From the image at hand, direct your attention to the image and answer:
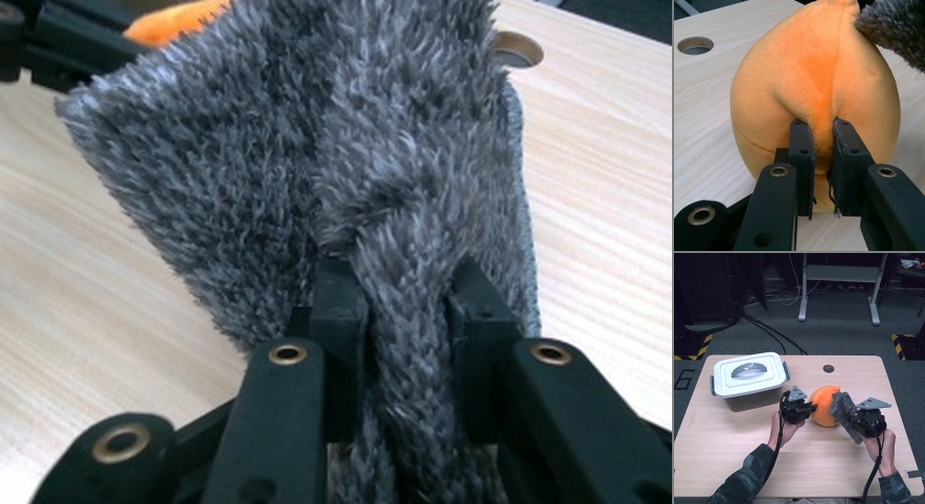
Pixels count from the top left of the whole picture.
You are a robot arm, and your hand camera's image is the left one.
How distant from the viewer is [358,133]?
82 mm

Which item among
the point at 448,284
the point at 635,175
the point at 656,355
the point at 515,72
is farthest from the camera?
the point at 515,72

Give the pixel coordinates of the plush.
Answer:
[171, 19]

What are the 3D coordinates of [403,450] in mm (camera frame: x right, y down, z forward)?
(12, 34, 77)

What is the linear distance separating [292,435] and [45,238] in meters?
0.250

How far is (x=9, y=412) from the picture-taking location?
0.659ft

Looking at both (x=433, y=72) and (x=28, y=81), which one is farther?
(x=28, y=81)

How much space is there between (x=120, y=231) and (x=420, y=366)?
223mm

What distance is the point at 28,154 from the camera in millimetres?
283

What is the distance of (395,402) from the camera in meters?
0.077

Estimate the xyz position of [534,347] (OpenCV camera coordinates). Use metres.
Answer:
(0.031, 0.015, 0.069)

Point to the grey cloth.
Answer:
[330, 135]

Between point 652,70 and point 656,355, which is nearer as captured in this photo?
point 656,355

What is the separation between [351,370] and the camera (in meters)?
0.074

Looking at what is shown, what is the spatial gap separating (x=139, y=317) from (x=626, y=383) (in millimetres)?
239

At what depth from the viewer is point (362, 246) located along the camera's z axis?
83mm

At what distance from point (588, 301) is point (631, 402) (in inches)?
2.09

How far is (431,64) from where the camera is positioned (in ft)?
0.270

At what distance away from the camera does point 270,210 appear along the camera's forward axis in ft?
0.299
